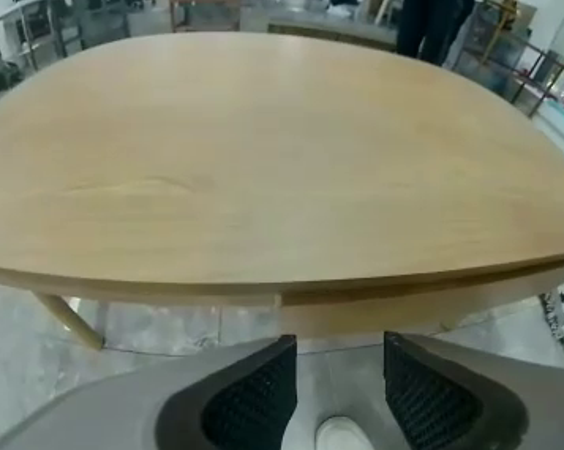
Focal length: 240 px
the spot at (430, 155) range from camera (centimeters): 16.6
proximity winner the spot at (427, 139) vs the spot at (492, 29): spot at (427, 139)
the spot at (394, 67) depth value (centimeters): 32.4
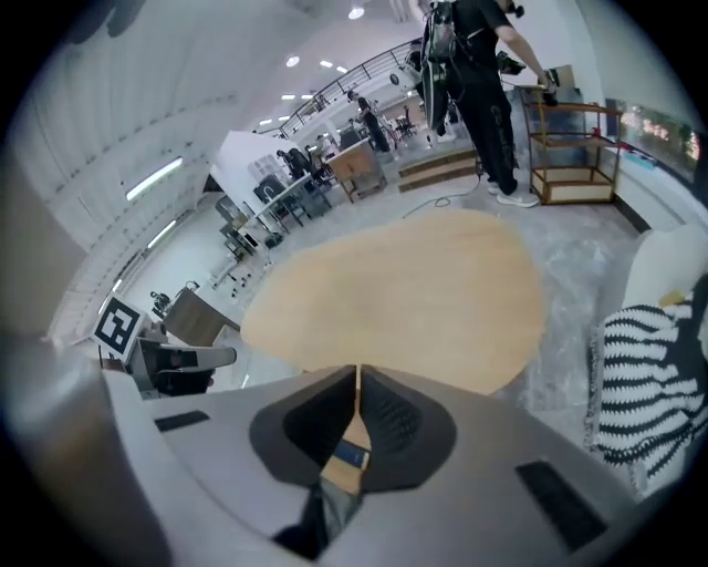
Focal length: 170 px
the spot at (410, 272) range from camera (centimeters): 35.8
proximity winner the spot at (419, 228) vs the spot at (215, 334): spot at (419, 228)
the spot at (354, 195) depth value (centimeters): 256.2
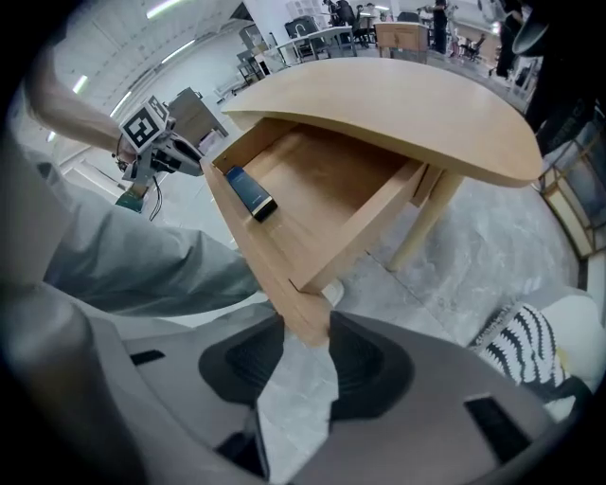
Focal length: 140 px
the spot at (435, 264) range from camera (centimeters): 40.8
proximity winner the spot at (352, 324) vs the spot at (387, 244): spot at (352, 324)
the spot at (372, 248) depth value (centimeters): 50.0
